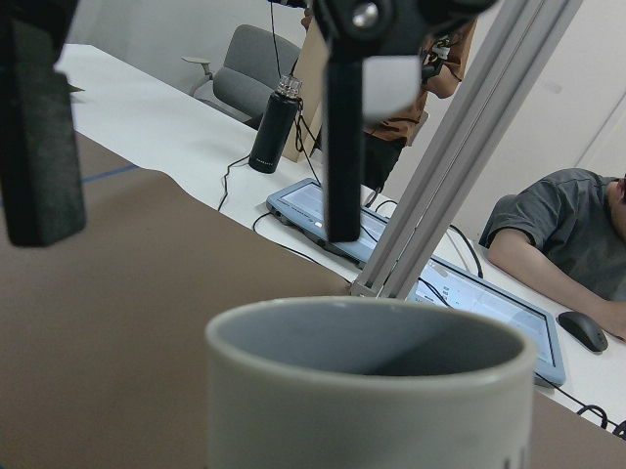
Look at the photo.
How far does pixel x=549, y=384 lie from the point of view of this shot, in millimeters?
748 millimeters

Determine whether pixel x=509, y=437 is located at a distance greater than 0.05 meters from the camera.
yes

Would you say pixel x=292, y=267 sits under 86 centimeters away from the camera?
yes

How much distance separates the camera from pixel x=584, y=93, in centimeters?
203.0 centimeters

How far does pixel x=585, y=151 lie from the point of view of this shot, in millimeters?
2110 millimeters

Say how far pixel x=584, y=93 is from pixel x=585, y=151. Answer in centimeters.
26.8 centimeters

